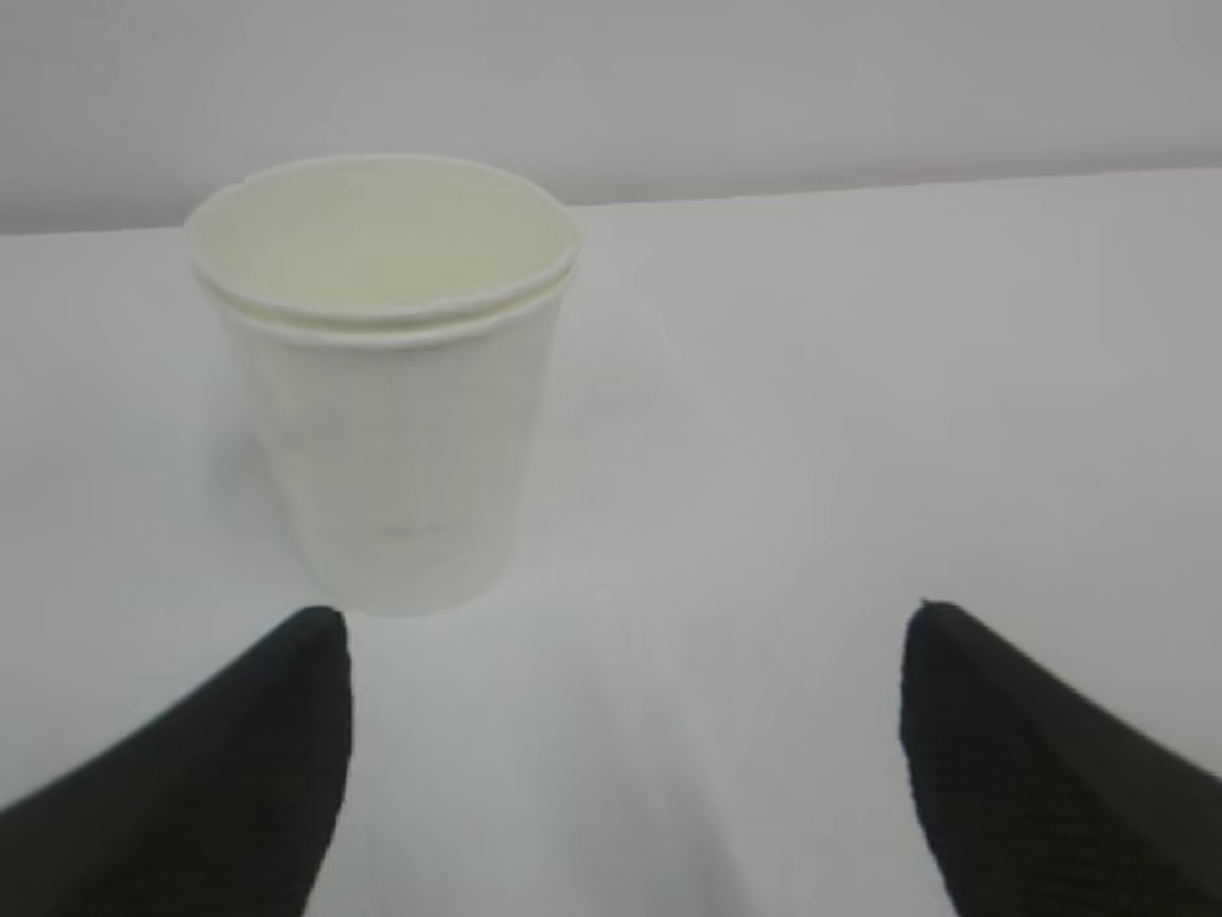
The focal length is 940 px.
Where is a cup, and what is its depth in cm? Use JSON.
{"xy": [392, 383], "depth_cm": 18.0}
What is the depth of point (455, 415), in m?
0.19
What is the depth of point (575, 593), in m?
0.24
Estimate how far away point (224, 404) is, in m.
0.29
